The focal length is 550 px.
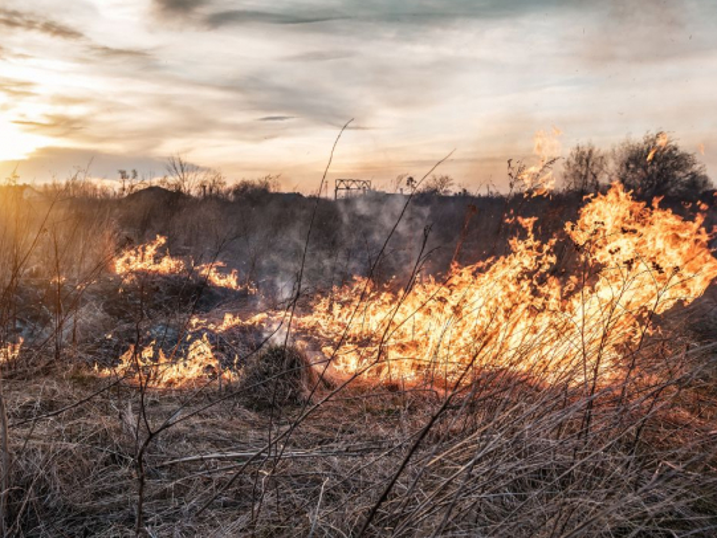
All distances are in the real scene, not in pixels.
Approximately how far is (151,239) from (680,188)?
94.2 feet

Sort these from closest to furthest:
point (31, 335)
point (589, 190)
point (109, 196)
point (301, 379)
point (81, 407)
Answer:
point (81, 407)
point (301, 379)
point (31, 335)
point (109, 196)
point (589, 190)

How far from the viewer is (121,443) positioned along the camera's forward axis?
3.55 metres

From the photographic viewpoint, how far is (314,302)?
474 inches

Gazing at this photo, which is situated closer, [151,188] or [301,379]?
[301,379]

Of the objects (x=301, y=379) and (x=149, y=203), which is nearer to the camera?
(x=301, y=379)

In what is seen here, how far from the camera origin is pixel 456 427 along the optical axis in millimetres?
3897

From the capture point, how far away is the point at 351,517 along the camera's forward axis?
2.51 metres

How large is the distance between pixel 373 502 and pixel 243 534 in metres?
0.62

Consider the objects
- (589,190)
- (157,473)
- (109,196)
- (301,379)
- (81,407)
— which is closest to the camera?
(157,473)

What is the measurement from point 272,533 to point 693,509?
2.38m

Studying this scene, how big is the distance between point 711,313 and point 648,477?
299 inches

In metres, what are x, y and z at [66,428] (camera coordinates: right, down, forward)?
(-1.94, 1.06, 3.64)

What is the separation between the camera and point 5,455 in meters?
2.37

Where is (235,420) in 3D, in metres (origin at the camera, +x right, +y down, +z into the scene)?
(-1.01, 1.24, 4.50)

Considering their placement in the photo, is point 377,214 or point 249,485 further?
point 377,214

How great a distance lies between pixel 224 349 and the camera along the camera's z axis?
28.3ft

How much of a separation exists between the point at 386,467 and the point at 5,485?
1.89 meters

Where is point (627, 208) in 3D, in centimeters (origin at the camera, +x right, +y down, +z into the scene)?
(360, -81, 741)

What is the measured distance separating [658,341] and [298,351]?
3.60 m

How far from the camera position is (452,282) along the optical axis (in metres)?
7.69

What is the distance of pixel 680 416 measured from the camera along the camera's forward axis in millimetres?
4521

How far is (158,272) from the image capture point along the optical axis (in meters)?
12.7
